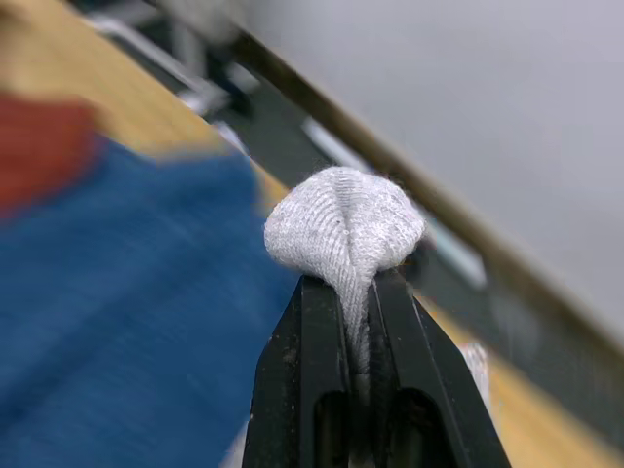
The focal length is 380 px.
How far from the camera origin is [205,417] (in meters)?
0.125

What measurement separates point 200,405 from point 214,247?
5.8cm

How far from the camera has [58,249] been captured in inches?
5.64

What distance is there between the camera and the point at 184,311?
0.452ft

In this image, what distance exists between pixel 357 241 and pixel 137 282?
0.316ft

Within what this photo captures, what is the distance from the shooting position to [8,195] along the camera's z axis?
0.492ft

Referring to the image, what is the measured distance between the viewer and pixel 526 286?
2.943 ft

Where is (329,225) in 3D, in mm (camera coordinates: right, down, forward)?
(4, -1, 80)

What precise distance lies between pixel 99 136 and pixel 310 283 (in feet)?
0.492

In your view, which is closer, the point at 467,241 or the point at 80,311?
the point at 80,311

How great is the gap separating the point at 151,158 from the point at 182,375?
0.099 metres

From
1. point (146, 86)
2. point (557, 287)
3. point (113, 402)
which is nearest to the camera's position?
point (113, 402)

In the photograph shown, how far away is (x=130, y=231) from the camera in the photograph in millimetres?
151

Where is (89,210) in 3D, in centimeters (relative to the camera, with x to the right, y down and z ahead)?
(-9.1, -0.9, 15.4)

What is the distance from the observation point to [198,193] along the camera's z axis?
0.536 ft

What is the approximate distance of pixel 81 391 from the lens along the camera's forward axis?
119 mm

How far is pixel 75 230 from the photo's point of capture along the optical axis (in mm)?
148

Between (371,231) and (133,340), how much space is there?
0.318 feet

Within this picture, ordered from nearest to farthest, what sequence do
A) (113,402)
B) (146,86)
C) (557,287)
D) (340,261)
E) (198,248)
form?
(340,261) < (113,402) < (198,248) < (146,86) < (557,287)

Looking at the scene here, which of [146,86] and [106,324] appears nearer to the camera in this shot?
[106,324]

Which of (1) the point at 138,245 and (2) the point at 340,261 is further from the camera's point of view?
(1) the point at 138,245

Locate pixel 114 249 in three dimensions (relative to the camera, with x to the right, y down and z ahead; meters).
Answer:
(-0.077, 0.007, 0.147)

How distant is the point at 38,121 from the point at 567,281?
94.5 cm
